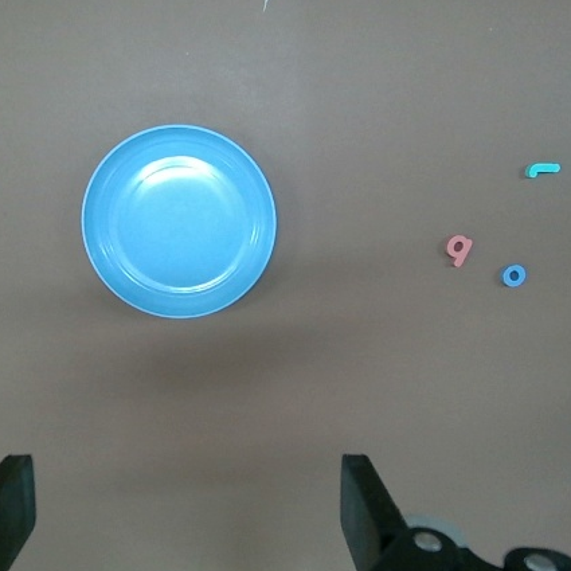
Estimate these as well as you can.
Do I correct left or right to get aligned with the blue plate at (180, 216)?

left

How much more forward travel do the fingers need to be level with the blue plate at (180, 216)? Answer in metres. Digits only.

0.390

